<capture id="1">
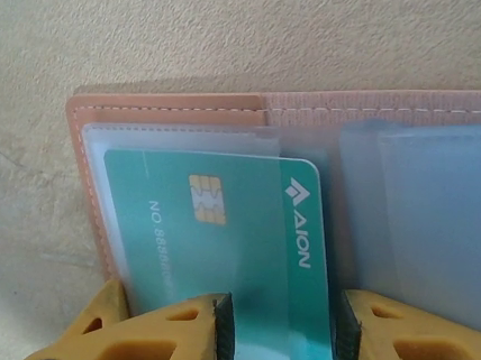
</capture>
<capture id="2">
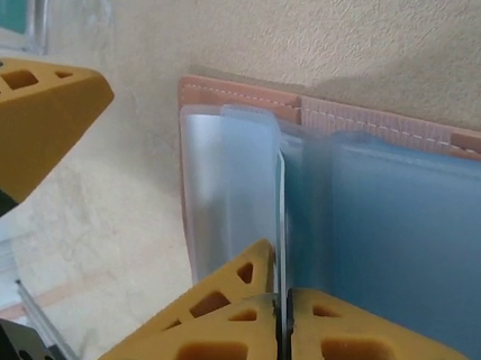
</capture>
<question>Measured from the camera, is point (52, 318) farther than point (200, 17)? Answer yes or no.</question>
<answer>Yes</answer>
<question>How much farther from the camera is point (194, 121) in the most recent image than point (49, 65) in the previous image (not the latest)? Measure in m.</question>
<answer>0.041 m</answer>
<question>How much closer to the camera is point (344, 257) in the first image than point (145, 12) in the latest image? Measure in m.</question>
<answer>0.086 m</answer>
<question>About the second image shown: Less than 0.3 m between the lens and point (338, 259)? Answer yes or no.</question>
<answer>Yes</answer>
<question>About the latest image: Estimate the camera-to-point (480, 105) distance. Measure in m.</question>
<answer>Roughly 0.078 m</answer>
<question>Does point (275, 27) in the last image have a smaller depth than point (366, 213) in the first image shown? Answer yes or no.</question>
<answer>No</answer>
